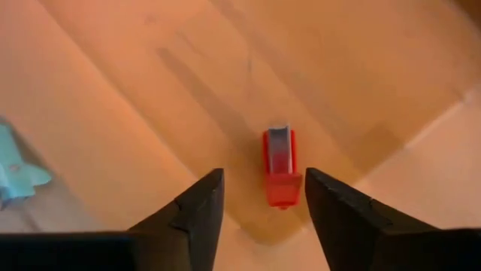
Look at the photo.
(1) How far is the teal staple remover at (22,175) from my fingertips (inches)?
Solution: approx 5.7 in
